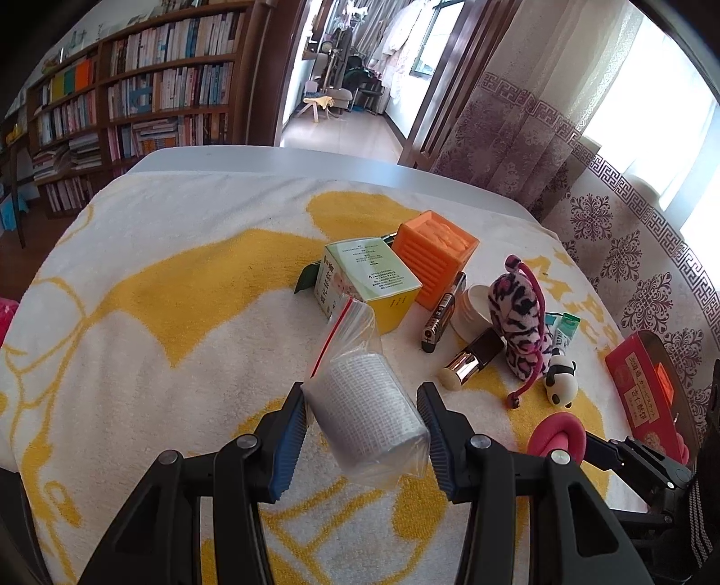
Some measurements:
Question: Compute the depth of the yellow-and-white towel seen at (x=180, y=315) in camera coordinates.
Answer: 15.2 centimeters

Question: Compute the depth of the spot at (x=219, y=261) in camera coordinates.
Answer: 19.0 centimeters

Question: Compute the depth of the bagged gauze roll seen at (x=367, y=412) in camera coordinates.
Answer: 8.7 centimeters

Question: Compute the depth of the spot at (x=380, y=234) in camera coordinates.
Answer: 26.7 centimeters

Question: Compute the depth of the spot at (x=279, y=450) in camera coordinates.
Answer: 7.4 centimeters

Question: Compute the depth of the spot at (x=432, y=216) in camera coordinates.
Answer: 22.1 centimeters

